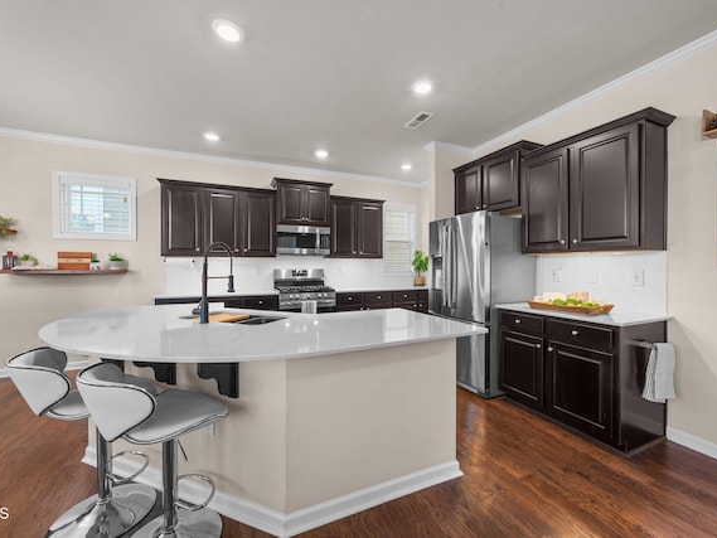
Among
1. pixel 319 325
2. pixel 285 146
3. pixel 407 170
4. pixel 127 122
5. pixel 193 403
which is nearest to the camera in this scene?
pixel 193 403

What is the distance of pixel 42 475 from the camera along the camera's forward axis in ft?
7.49

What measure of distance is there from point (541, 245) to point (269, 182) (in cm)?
389

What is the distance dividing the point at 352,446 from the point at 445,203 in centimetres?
322

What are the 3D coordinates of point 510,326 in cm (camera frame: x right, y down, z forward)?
(144, 54, 330)

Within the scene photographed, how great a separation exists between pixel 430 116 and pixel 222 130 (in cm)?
235

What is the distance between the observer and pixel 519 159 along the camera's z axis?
11.5 feet

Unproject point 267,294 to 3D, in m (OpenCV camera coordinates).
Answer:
(-1.21, 0.34, 4.80)

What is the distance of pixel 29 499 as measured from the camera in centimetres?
206

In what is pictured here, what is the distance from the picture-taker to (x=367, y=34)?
2.40m

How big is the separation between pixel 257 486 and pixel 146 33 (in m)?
2.90

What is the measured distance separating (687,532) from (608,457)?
26.5 inches

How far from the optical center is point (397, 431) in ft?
6.68

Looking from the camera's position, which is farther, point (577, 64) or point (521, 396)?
point (521, 396)

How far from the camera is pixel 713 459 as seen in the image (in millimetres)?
2327

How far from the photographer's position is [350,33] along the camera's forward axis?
7.84ft

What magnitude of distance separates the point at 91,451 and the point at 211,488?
3.58 ft

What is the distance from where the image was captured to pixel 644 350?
248 cm

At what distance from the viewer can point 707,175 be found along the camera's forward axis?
2398 millimetres

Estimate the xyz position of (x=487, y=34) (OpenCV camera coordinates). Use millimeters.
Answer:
(868, -1578, 2361)

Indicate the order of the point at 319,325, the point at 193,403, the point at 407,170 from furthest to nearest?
the point at 407,170 > the point at 319,325 > the point at 193,403

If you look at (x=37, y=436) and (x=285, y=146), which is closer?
(x=37, y=436)

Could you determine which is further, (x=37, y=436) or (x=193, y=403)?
(x=37, y=436)
